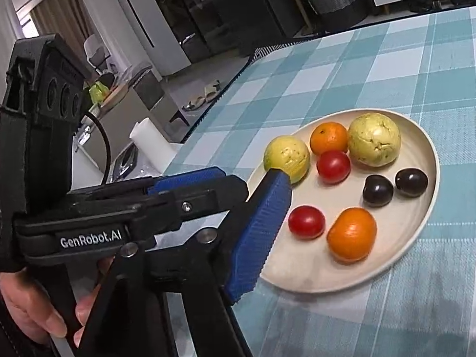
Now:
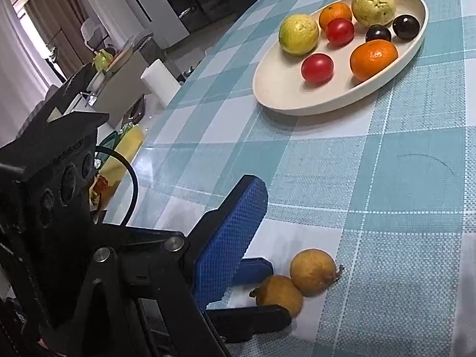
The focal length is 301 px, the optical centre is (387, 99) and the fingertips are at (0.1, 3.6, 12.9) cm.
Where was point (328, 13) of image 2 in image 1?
[321, 138]
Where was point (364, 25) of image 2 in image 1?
[362, 163]
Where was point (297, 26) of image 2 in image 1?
[283, 156]
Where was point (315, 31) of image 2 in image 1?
[305, 161]
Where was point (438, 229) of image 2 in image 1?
out of view
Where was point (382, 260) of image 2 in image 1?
out of view
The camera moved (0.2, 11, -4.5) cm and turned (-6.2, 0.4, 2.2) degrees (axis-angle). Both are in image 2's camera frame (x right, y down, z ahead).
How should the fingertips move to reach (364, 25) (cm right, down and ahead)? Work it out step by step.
Match in image 1: (362, 163)
Lens distortion: small
Corrected for the turn = (362, 163) rotated by (6.2, -0.4, -2.2) degrees = (362, 131)
Shift in y = 131 − 25 = 106 px
Pixels from centre = 131 − 99 = 32 px
Depth = (focal length × move down − pixels from centre × move ahead) / shift = (301 × 11 − 32 × (-4.5)) / 106 = (3311 − (-144)) / 106 = 3455 / 106 = 32.6 cm
Right of the camera ≈ -2.6 cm
Down from the camera ≈ -8.2 cm
Offset = (right, down, depth) − fingertips = (-2.6, -8.2, 32.6) − (0.1, 3.6, 12.9) = (-2.7, -11.8, 19.7) cm
Would closing now pinch that exact spot? no
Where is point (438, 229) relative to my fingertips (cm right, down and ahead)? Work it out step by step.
Match in image 1: out of view, so can't triangulate
Estimated depth ≈ 15.5 cm
Right of the camera ≈ 2.9 cm
Down from the camera ≈ 7.3 cm
Offset = (right, down, depth) − fingertips = (2.9, 7.3, 15.5) − (0.1, 3.6, 12.9) = (2.8, 3.7, 2.6) cm
Would closing now pinch that exact spot? no
